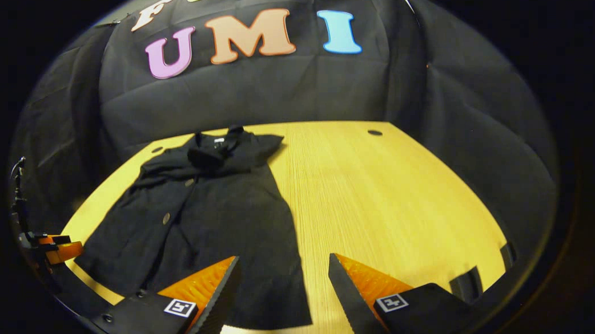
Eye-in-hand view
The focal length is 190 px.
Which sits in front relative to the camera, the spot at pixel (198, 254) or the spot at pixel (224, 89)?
the spot at pixel (198, 254)

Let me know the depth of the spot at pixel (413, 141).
0.579 metres

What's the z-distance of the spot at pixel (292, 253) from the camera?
0.209 metres

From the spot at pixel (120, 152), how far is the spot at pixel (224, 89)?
0.812 metres

